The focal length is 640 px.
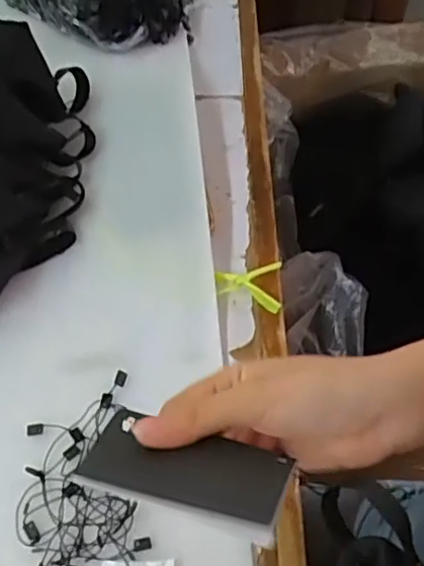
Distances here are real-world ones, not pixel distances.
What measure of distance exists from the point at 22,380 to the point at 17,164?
6.61 inches

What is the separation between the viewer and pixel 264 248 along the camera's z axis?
497 millimetres

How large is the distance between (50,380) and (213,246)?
15.9cm

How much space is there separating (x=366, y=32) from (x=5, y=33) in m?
0.58

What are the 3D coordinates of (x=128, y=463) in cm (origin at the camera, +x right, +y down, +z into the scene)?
(-3.7, 7.9, 27.3)

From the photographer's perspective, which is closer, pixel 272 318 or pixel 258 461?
pixel 258 461

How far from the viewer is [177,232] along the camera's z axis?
49.6cm

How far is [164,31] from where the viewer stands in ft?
2.01

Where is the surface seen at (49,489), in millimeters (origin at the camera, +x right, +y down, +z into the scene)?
(-101, 128, 384)

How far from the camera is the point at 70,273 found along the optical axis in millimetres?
473

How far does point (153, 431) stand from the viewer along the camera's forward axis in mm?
286

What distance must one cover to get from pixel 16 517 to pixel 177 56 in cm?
43.1

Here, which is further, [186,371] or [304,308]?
[304,308]

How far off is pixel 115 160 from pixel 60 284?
116 mm

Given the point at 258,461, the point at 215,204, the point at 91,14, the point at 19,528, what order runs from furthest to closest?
the point at 91,14, the point at 215,204, the point at 19,528, the point at 258,461

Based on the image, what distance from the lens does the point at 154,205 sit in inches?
19.85

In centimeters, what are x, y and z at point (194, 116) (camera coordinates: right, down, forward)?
(-1.5, -14.2, 56.6)

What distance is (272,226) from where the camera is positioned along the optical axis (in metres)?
0.51

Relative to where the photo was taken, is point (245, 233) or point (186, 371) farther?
point (245, 233)

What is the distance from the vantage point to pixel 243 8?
66.1 centimetres

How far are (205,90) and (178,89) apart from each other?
3.4 centimetres

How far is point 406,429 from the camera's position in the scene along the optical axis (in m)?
0.30

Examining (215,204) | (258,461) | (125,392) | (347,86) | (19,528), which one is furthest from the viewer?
(347,86)
